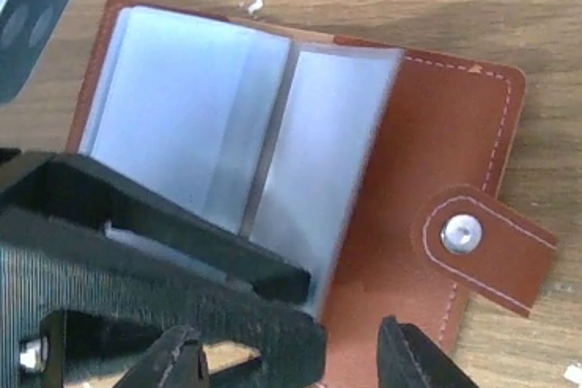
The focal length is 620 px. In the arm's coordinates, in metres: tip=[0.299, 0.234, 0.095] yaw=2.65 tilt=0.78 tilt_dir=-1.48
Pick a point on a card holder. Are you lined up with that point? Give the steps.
Card holder: at (430, 241)
Where the gripper would land if lowered vertically: (441, 314)
Error right in the image ≈ 0.004 m
Error up in the image ≈ 0.019 m
Image right, in the arm's axes = (cos(yaw), sin(yaw)) = (cos(2.65), sin(2.65)) = (-0.882, 0.472)
Image up, in the arm's axes = (-sin(yaw), cos(yaw)) = (-0.472, -0.882)
Move = error right * image right + error up * image up = 0.004 * (-0.882, 0.472) + 0.019 * (-0.472, -0.882) = (-0.012, -0.015) m
Goal = tip + move = (0.299, 0.234) + (-0.012, -0.015) = (0.287, 0.219) m
Length of the move = sqrt((-0.012)^2 + (-0.015)^2) = 0.019 m
Lined up (within 0.02 m)? 0.019 < 0.02, so yes
